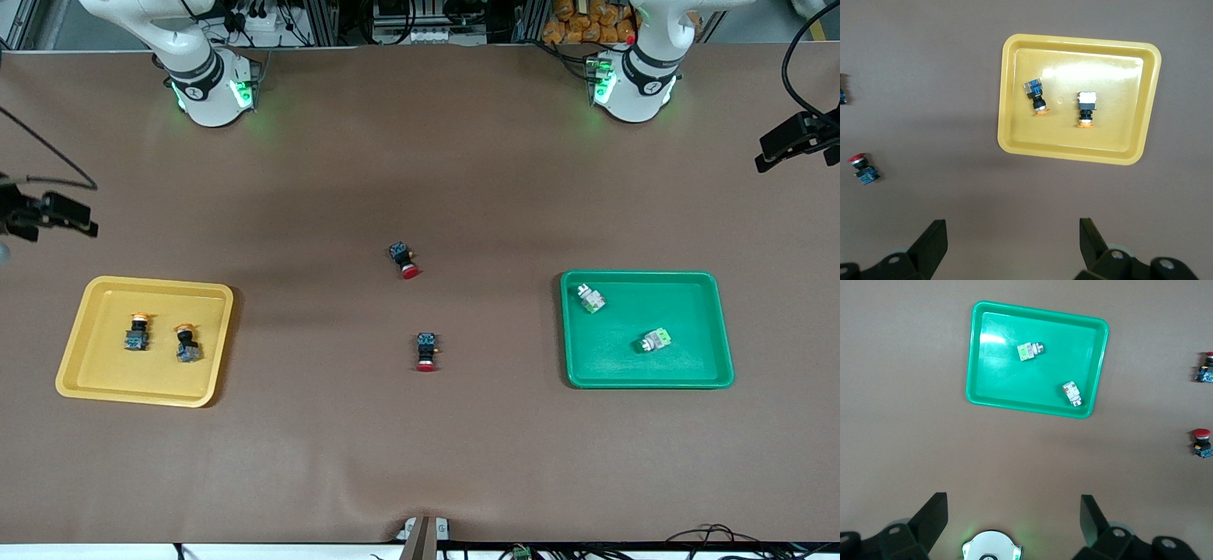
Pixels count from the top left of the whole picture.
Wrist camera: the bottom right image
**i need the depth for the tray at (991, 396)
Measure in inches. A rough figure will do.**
24 inches

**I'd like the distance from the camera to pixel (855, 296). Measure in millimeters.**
549 millimeters

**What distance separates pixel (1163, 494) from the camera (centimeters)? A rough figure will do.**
70 centimeters

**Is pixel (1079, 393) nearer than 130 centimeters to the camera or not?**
yes

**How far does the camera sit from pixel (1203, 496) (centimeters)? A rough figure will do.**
70 centimeters

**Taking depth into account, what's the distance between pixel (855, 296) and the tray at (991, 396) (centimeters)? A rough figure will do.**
40 centimeters

